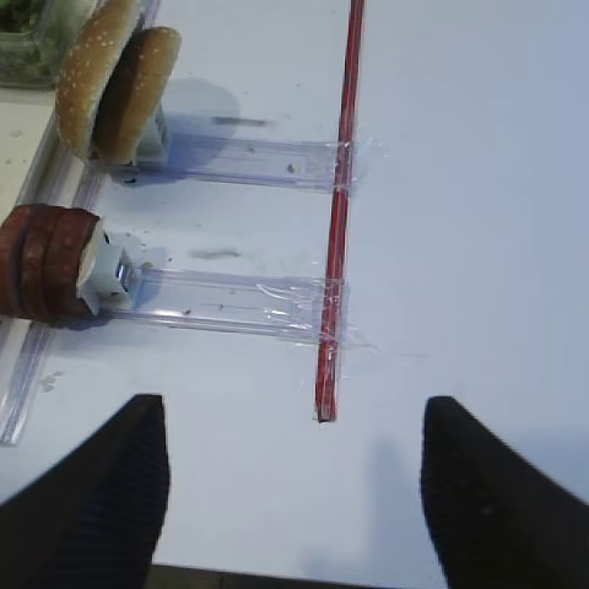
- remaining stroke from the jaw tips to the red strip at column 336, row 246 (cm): 26
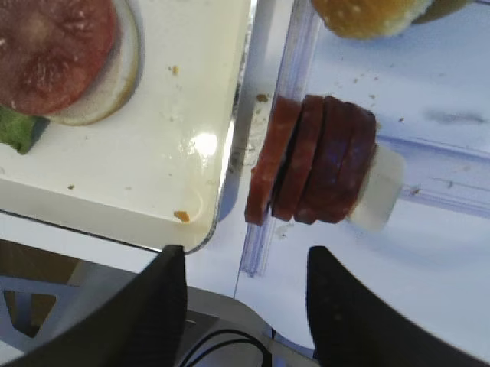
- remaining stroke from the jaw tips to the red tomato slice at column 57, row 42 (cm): 11
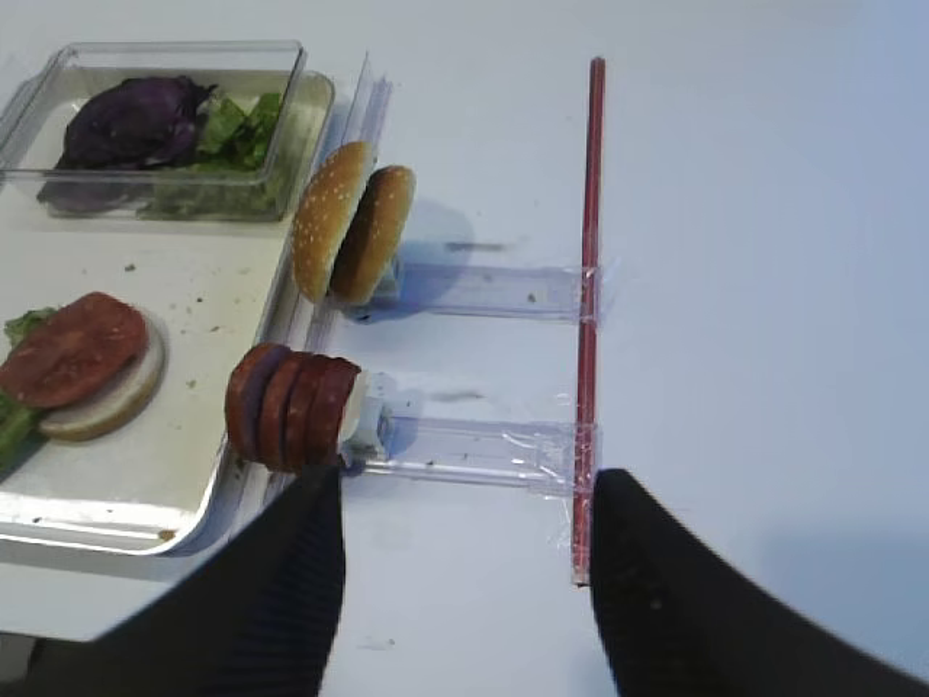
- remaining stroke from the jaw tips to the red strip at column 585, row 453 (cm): 24
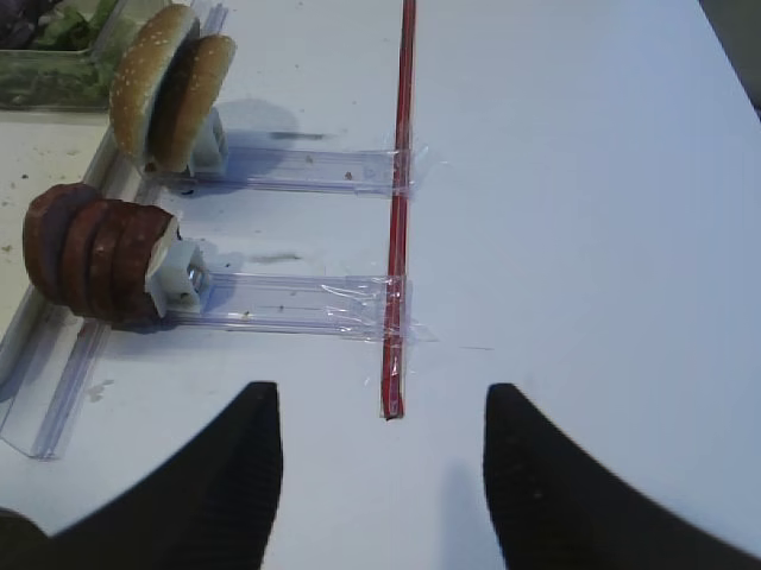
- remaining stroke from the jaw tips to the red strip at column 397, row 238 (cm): 25
